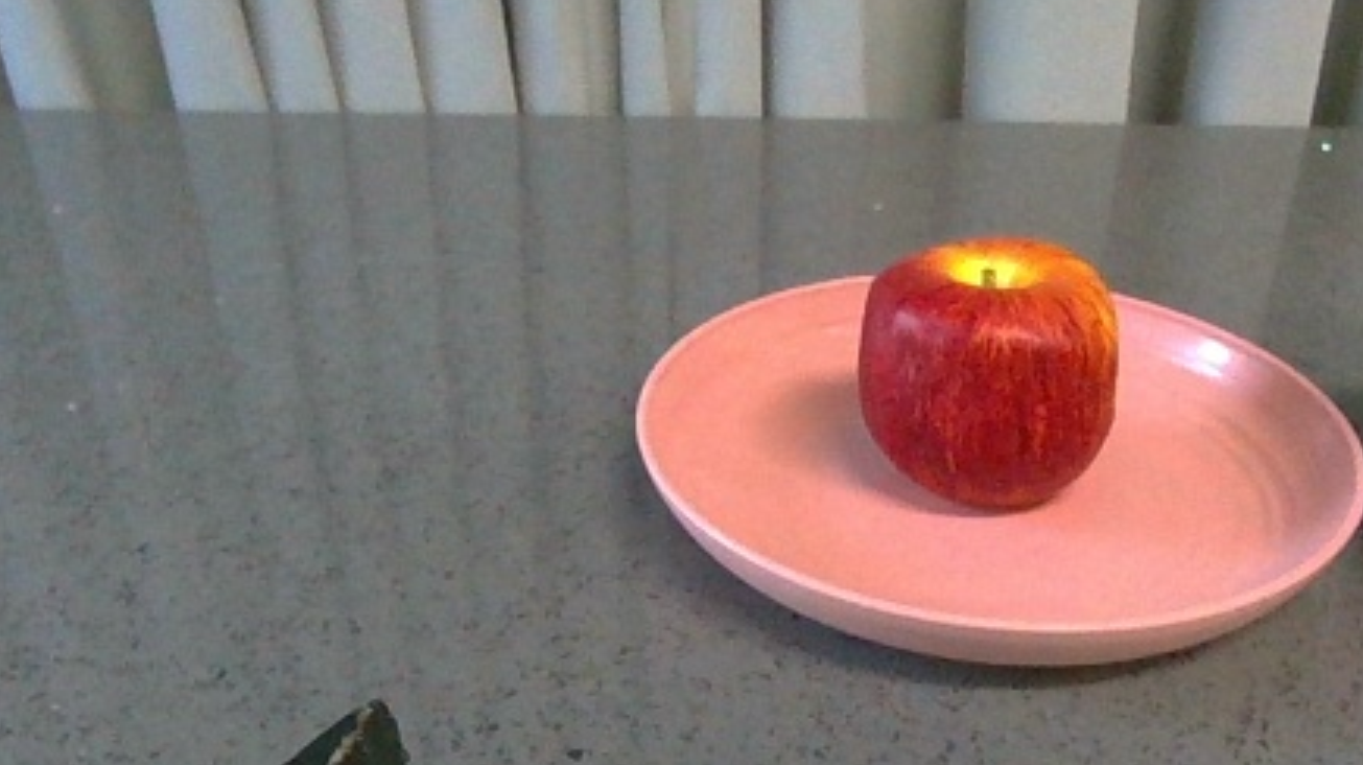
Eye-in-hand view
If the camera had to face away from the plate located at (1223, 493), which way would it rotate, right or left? left
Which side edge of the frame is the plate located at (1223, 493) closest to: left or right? right
